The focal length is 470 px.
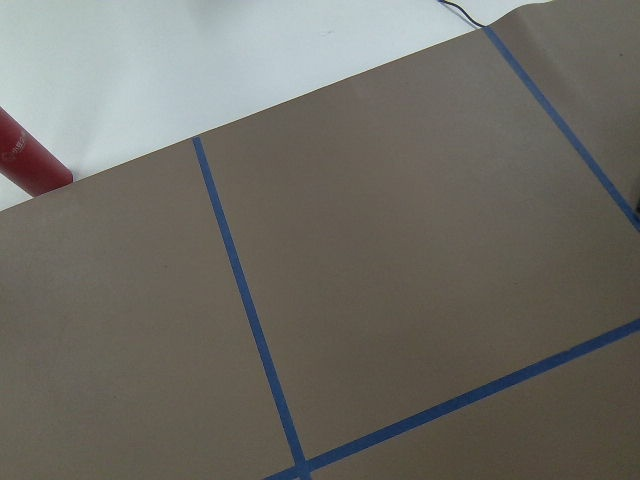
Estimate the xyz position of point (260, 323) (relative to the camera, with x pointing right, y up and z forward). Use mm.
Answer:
(-62, -83, 481)

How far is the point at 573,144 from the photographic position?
20.54 inches

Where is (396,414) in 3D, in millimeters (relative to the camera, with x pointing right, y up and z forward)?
(70, -159, 431)

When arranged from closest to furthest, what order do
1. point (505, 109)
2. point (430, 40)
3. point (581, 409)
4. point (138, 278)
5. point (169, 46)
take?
point (581, 409) → point (138, 278) → point (505, 109) → point (430, 40) → point (169, 46)

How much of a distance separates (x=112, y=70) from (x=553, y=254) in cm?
72.5

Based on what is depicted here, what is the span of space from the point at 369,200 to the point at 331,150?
3.23 inches

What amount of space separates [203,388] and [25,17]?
2.661ft

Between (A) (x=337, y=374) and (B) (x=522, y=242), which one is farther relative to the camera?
(B) (x=522, y=242)

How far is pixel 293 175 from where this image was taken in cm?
54.7

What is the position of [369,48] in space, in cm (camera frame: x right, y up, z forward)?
(7.8, 31.1, 74.5)

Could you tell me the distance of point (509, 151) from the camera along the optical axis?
20.76 inches

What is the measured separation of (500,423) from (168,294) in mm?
354

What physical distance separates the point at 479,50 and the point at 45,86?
69.0cm

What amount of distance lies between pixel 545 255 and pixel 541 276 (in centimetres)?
2.4

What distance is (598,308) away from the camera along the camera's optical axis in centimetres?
44.8

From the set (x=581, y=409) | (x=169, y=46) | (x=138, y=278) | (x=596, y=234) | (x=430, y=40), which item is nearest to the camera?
(x=581, y=409)

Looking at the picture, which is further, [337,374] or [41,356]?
[41,356]

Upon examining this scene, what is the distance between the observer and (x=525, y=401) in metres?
0.423

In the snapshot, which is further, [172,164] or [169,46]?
[169,46]

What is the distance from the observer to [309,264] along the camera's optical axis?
1.642 ft

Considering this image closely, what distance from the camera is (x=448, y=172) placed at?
1.724 ft

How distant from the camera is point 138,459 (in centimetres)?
44.1

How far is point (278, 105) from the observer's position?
1.937 feet
